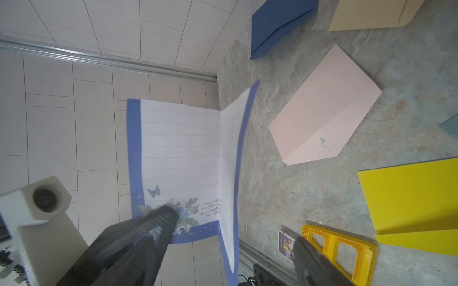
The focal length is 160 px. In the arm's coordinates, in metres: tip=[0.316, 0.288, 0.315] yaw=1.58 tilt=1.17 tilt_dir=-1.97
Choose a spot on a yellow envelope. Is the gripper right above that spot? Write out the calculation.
Yellow envelope: pixel (411, 194)
Going straight down, the gripper lands at: (422, 184)
Error right in the picture: about -0.009 m
Error up in the picture: about -0.016 m
Picture right, in the arm's axes = (cos(yaw), sin(yaw)) = (cos(1.58), sin(1.58)) = (-0.009, 1.000)
Picture up, in the arm's axes = (-sin(yaw), cos(yaw)) = (-1.000, -0.009)
Move = error right * picture right + error up * picture up = -0.009 * (-0.009, 1.000) + (-0.016) * (-1.000, -0.009) = (0.016, -0.009) m
Target = tip + move = (0.316, 0.288) + (0.016, -0.009) = (0.332, 0.279) m
Distance to move = sqrt(0.016^2 + (-0.009)^2) = 0.018 m
Lined up (within 0.02 m)? 0.018 < 0.02, so yes
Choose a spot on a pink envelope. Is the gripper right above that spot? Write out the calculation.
Pink envelope: pixel (312, 128)
Going straight down, the gripper lands at: (422, 184)
Error right in the picture: about -0.161 m
Error up in the picture: about 0.075 m
Picture right, in the arm's axes = (cos(yaw), sin(yaw)) = (cos(1.58), sin(1.58)) = (-0.009, 1.000)
Picture up, in the arm's axes = (-sin(yaw), cos(yaw)) = (-1.000, -0.009)
Move = error right * picture right + error up * picture up = -0.161 * (-0.009, 1.000) + 0.075 * (-1.000, -0.009) = (-0.074, -0.162) m
Target = tip + move = (0.316, 0.288) + (-0.074, -0.162) = (0.242, 0.126) m
Distance to move = sqrt((-0.074)^2 + (-0.162)^2) = 0.178 m
Lined up (within 0.02 m)? 0.178 >= 0.02, so no
